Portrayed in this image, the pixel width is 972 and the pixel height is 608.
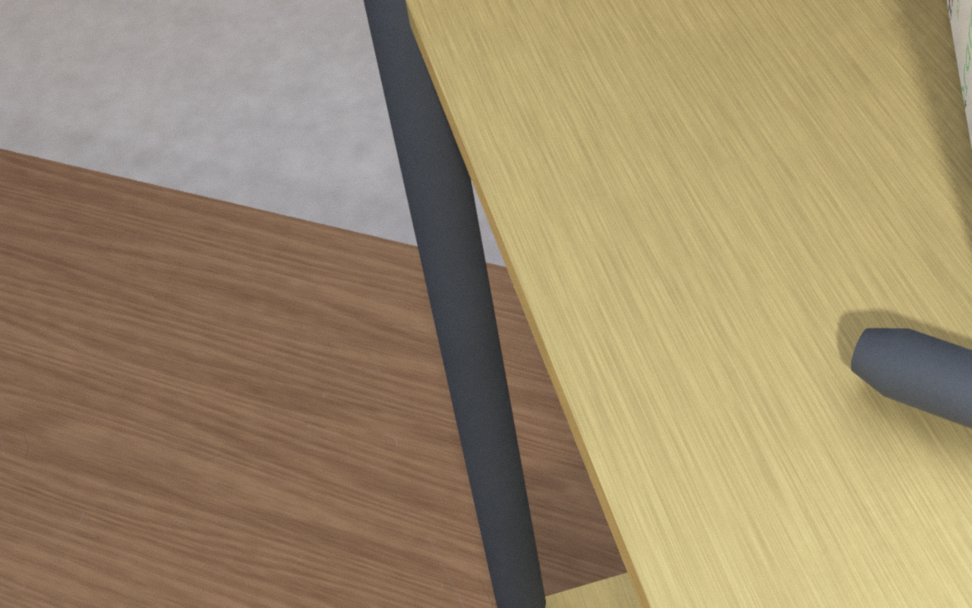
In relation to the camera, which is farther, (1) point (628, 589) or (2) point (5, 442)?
(2) point (5, 442)

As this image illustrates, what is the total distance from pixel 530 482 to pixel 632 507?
2.558 ft

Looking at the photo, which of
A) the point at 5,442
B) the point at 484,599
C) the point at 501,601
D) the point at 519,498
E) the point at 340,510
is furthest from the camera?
the point at 5,442

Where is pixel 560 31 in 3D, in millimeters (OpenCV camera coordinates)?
(19, -68, 367)

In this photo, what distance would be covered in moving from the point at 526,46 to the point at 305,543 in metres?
0.711

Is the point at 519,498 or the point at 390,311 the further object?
the point at 390,311

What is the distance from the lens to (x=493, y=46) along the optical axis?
36.6cm

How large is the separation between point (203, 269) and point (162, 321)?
6.4 cm

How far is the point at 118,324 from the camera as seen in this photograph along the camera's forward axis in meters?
1.206

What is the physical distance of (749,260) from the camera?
301 millimetres

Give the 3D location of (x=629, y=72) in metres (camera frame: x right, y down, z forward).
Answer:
(0.034, -0.055, 0.351)

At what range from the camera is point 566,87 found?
350mm

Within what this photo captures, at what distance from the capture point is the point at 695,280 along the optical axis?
0.980 feet

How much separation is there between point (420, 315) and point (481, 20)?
2.623ft

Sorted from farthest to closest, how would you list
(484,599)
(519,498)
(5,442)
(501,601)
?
(5,442) → (484,599) → (501,601) → (519,498)

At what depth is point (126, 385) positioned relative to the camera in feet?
3.789

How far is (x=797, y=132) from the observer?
32.7 cm

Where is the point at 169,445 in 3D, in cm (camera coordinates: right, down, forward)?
(-23.7, 10.6, 110.4)

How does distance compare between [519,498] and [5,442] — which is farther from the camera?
[5,442]

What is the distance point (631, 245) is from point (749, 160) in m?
0.036

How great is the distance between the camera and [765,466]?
0.263 meters

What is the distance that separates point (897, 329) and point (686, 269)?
5.0 centimetres

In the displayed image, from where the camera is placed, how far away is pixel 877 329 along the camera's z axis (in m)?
0.268
